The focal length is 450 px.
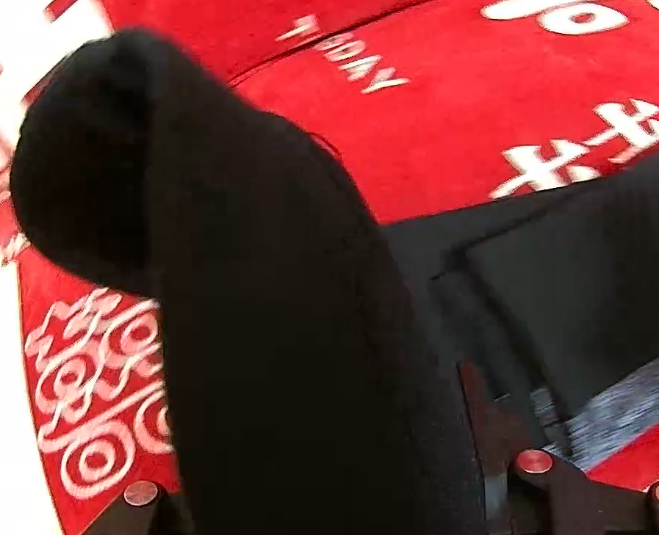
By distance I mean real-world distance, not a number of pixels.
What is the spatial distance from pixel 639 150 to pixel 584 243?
142mm

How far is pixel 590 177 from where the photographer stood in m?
0.32

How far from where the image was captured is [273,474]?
0.202 feet

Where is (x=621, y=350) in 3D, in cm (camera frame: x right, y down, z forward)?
(17.4, 5.2, 23.2)

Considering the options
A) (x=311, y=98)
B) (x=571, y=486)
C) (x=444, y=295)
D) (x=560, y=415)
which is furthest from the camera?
(x=311, y=98)

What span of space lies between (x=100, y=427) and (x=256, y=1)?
418mm

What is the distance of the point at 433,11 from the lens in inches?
17.78

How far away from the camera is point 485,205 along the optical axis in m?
0.30

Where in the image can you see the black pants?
(286, 314)

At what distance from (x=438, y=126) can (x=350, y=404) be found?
1.155ft

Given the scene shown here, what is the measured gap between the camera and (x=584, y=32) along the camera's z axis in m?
0.40

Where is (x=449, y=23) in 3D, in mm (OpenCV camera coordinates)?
(125, -271, 441)

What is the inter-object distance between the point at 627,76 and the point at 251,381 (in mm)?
474

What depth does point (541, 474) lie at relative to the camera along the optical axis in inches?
2.65

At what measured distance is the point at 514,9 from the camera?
43.5 centimetres

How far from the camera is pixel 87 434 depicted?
1.042 feet

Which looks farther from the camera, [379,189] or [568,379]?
[379,189]

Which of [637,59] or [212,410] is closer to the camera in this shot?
[212,410]
